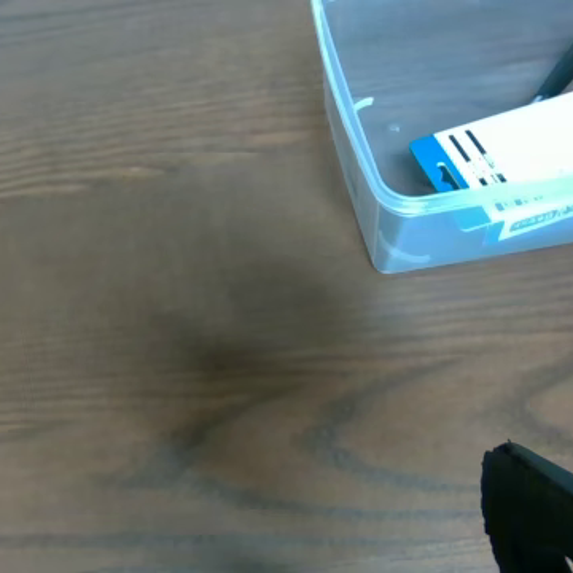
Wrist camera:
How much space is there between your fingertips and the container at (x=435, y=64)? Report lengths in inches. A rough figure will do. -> 16 inches
